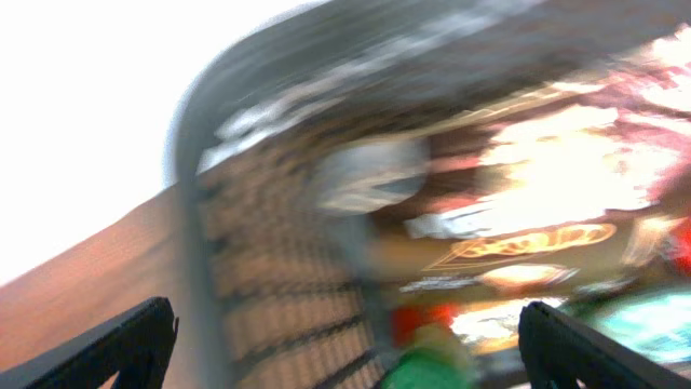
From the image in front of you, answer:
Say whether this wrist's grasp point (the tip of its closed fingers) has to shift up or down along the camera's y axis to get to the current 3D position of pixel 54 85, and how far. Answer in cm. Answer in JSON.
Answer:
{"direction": "up", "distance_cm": 13.7}

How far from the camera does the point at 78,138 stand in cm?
38.9

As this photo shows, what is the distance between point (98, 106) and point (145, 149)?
88 millimetres

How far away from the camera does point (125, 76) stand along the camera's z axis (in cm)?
34.3

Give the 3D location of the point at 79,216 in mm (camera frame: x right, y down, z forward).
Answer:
(-396, 32, 513)

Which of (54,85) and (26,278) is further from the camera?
(26,278)

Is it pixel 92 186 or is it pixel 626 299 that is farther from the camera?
pixel 92 186

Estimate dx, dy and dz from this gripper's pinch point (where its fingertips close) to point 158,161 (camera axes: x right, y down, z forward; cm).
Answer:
(-25.4, -7.9, 37.4)

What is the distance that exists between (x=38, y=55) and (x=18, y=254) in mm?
397

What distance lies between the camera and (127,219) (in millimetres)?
535

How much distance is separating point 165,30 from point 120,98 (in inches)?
3.74

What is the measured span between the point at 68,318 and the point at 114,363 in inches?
23.16

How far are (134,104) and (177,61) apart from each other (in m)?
0.074

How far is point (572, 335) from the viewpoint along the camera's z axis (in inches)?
2.85

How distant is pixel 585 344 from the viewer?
69 millimetres

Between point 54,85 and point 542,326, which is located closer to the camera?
point 542,326

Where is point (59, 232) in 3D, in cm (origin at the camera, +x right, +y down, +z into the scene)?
(-43.8, 5.7, 52.8)

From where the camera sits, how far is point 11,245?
514 mm

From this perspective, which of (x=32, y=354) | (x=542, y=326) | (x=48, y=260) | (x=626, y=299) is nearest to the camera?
(x=542, y=326)

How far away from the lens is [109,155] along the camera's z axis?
0.429 m

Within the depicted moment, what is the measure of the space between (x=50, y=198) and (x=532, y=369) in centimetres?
57.6

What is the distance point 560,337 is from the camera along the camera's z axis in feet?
0.248

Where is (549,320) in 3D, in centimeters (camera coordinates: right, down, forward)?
(4.7, 2.9, 8.1)

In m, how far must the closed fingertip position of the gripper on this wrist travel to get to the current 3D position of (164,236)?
0.495

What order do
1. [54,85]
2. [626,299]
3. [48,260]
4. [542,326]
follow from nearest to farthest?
[542,326] < [626,299] < [54,85] < [48,260]

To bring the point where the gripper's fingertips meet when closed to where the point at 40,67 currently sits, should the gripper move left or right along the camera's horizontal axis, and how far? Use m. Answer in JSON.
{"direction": "left", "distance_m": 0.274}

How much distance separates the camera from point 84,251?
538 millimetres
